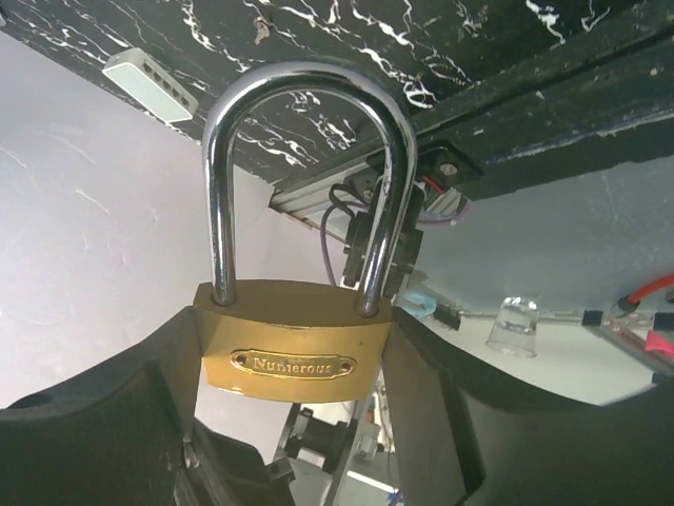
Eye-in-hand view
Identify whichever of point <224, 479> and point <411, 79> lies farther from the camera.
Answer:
point <411, 79>
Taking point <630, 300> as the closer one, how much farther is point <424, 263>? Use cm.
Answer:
17.5
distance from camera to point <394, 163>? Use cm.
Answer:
11.3
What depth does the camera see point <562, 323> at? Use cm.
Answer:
92.8
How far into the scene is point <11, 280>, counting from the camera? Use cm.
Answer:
60.5
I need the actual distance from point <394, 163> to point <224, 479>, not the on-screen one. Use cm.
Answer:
18.0
